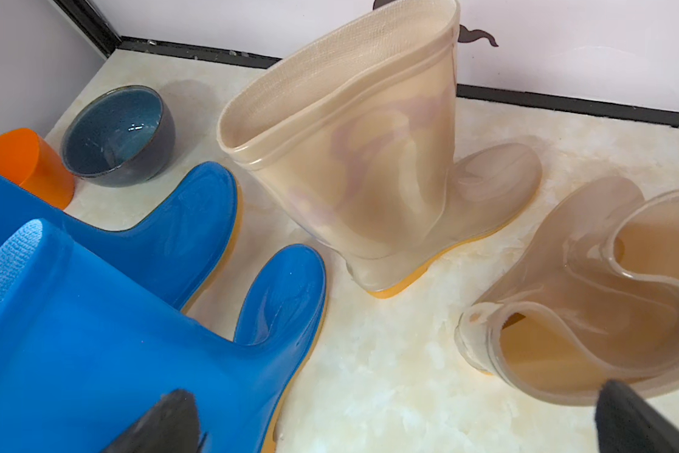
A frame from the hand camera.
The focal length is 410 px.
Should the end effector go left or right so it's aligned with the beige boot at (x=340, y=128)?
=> left
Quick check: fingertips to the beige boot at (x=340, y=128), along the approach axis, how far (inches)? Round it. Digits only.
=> 7
